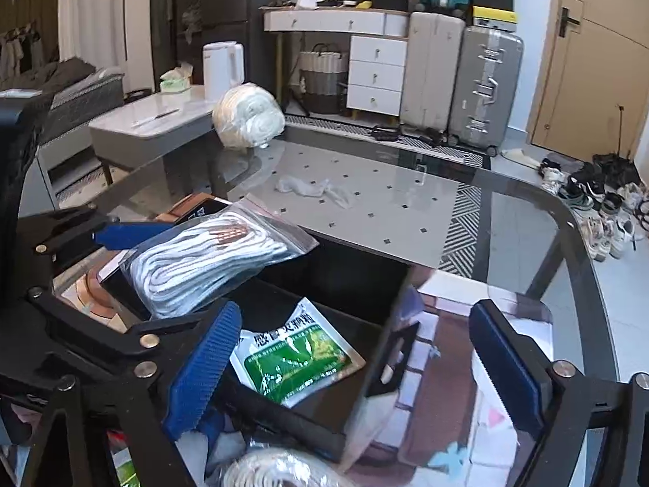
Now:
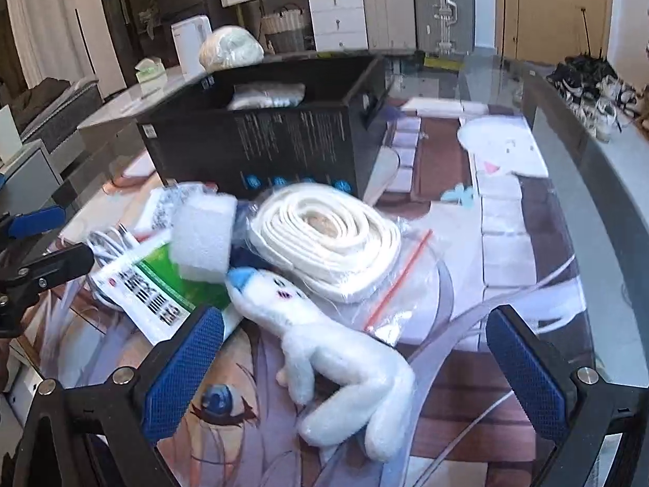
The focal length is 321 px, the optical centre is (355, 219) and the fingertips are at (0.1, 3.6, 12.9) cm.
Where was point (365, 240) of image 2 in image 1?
out of view
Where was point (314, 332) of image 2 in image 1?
out of view
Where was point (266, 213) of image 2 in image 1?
[241, 475]
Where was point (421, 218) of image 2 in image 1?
out of view
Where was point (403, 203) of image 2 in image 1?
[388, 464]
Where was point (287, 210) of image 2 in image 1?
[263, 480]
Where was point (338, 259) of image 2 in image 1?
out of view
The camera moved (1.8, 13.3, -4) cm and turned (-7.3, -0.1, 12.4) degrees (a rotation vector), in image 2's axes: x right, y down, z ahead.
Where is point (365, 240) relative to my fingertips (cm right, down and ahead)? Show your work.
Match in image 1: out of view, so can't triangulate
Depth by eye ~ 17.0 cm
Right of the camera = (x - centre x) * depth / focal length = (365 - 355) * 17.0 / 321 = 0.5 cm
Down from the camera = (y - centre y) * depth / focal length = (240 - 219) * 17.0 / 321 = 1.1 cm
Offset = (right, down, depth) - fingertips = (0.5, 1.1, 17.0) - (0.1, 3.6, 12.9) = (0.4, -2.5, 4.1) cm
Would the fingertips close on that exact spot? no
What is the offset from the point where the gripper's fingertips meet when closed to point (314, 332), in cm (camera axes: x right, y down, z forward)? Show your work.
Match in image 1: out of view, so can't triangulate
Depth by eye ~ 11.1 cm
Right of the camera ~ -1.5 cm
Down from the camera ~ 4.1 cm
Offset = (right, down, depth) - fingertips = (-1.5, 4.1, 11.1) - (0.1, 3.6, 12.9) = (-1.6, 0.5, -1.8) cm
Would the fingertips close on that exact spot? yes
